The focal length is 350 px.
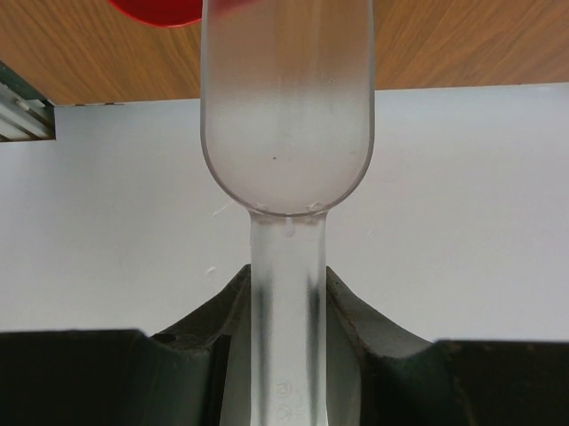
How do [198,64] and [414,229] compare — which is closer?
[198,64]

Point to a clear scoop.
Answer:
(286, 116)

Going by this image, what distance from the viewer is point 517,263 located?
0.435 m

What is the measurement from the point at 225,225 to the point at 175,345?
36.5cm

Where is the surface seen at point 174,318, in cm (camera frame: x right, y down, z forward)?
(-12.6, 10.7, 37.5)

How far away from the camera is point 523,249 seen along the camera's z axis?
0.438 metres

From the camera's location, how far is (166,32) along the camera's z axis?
242 millimetres

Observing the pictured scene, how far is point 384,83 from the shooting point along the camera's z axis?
1.175 feet

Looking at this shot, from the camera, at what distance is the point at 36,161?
0.378 meters

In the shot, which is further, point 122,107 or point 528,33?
point 122,107

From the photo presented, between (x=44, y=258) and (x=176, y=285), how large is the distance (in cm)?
14.2

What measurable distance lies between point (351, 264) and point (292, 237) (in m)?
0.308

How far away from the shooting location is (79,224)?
14.76 inches

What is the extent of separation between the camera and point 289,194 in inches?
4.21

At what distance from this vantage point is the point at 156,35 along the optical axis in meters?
0.243

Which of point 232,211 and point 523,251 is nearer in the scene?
point 232,211

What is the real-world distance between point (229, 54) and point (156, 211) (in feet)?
1.038

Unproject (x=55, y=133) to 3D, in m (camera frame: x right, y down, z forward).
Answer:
(-0.263, -0.095, 0.384)
